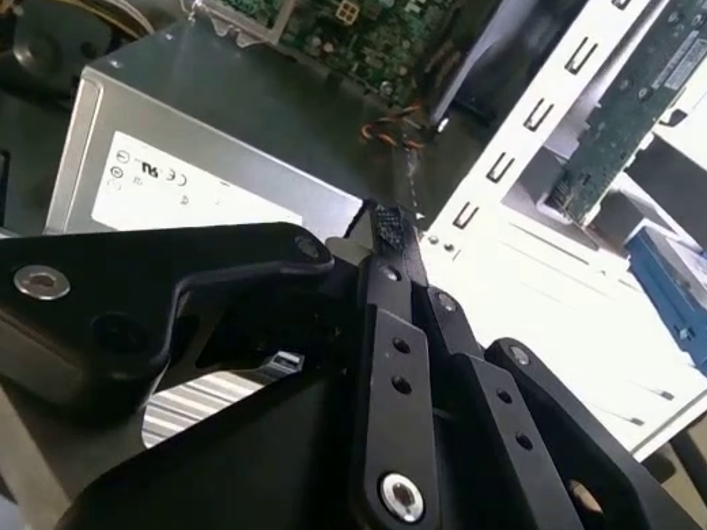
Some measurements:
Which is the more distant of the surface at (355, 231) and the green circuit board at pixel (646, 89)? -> the green circuit board at pixel (646, 89)
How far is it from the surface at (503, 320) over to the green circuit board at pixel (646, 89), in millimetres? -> about 215 mm
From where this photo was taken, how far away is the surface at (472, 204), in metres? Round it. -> about 0.20 m
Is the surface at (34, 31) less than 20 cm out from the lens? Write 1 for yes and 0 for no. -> 0
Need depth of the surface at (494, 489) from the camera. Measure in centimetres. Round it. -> about 7 cm
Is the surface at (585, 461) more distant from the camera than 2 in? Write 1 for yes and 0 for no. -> 1
